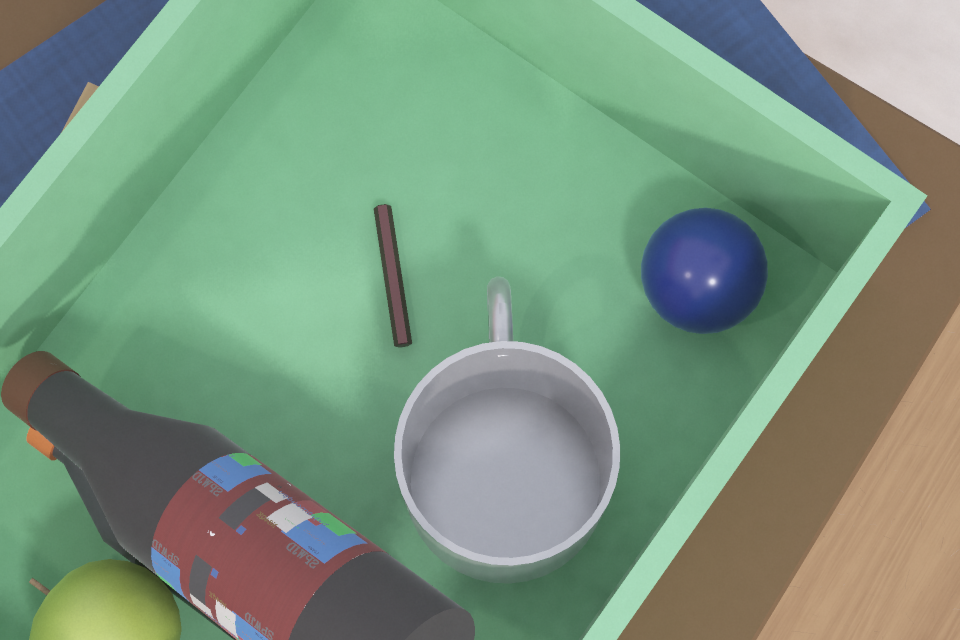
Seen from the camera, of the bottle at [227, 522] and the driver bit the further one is the driver bit.
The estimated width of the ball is 2.2in.
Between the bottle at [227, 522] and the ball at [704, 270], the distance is 9.5in.
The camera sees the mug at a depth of 32.4in.
